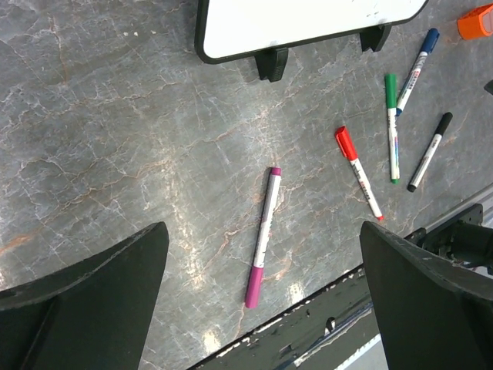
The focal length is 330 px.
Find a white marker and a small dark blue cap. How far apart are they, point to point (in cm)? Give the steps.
White marker: at (252, 296), depth ≈ 32.9 cm
Small dark blue cap: at (434, 34), depth ≈ 45.0 cm
Gap in the image plane ≈ 39.7 cm
Depth gap = 45.0 - 32.9 = 12.1 cm
Straight-line distance = sqrt(gap in the image plane^2 + depth gap^2) = sqrt(39.7^2 + 12.1^2) = 41.5 cm
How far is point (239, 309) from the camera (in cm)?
33.3
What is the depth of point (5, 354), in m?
0.062
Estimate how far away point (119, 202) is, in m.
0.257
